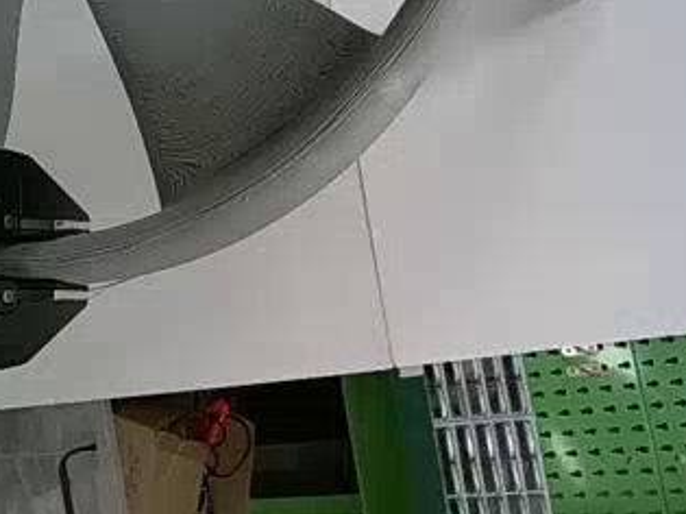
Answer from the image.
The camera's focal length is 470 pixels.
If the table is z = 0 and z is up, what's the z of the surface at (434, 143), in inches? It's 0.0 inches up.
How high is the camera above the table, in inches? It's 16.0 inches up.
